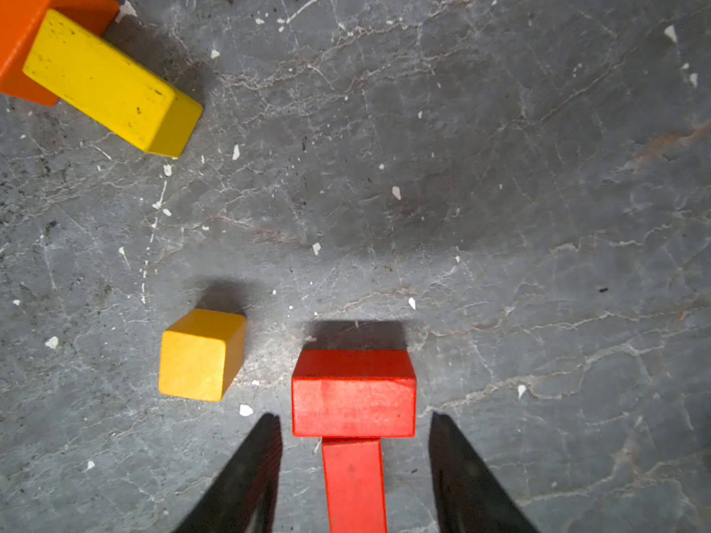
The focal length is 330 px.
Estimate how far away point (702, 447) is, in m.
0.19
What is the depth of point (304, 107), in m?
0.17
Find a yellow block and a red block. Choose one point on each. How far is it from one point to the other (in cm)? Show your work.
Yellow block: pixel (73, 64), depth ≈ 13.5 cm
Red block: pixel (352, 458), depth ≈ 16.1 cm
Offset in the image plane ≈ 20.3 cm
Depth offset = 16.1 − 13.5 = 2.6 cm
Distance = √(offset in the image plane² + depth offset²) = √(20.3² + 2.6²) = 20.5 cm
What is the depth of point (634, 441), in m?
0.19
